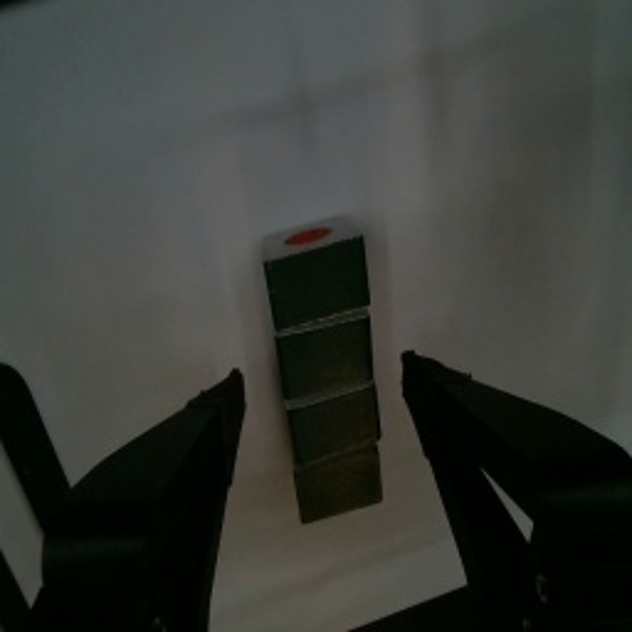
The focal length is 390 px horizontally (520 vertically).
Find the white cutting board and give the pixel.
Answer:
[149, 225]

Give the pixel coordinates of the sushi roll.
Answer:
[322,374]

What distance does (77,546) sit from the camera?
69 millimetres

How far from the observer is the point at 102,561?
0.07 m
